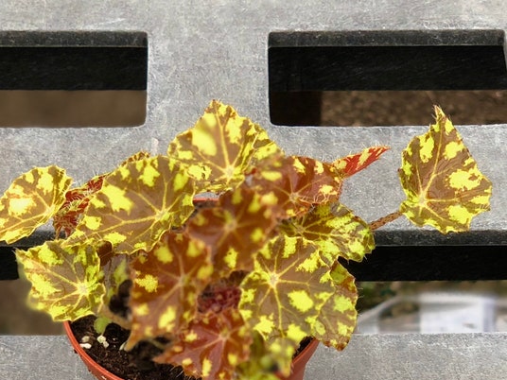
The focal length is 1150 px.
Operator: What's the camera's distance to the large leaf located at (137, 205)? Reply in plain English.
Robot: I'd estimate 50.7 cm.
Operator: I need to know: is point (361, 340) over 29 cm from the camera?
Robot: Yes.
Operator: Find which of point (260, 235) and point (495, 257) lies farther from the camera. Reply in plain English.
Robot: Point (495, 257), it's more distant.
Operator: In the actual world, point (101, 77) is how far from the large leaf located at (137, 205)? Reply in plain English.
Robot: Around 35.5 cm.
Operator: Is the plant crown in excess of 25 cm from the lens?
Robot: Yes.
Operator: What is the distance between the camera and point (101, 77)? Reply in plain English.
Robot: Looks like 83.8 cm.
